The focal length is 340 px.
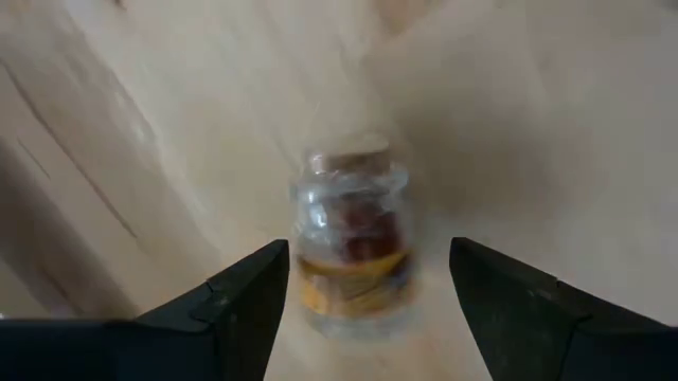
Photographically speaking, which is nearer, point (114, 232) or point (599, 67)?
point (599, 67)

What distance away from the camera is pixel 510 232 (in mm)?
128

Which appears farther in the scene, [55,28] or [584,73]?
[55,28]

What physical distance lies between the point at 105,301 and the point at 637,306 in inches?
9.52

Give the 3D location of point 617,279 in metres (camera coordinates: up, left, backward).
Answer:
(-0.032, -0.101, -0.125)

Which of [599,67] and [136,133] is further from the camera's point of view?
[136,133]

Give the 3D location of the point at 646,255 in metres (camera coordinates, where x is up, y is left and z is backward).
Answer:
(-0.022, -0.108, -0.120)

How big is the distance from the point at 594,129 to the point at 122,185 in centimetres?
19.1

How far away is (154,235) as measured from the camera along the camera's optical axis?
161mm

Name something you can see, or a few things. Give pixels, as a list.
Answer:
- small clear jar (355, 249)

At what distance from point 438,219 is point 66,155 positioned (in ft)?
0.557

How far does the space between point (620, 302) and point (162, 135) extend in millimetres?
192

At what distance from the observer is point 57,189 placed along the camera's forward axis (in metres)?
0.165

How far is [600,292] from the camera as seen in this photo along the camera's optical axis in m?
0.127

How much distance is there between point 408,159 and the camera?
127 millimetres

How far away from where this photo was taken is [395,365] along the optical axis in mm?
155

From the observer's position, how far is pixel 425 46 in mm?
115

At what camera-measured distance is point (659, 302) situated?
12.4 cm
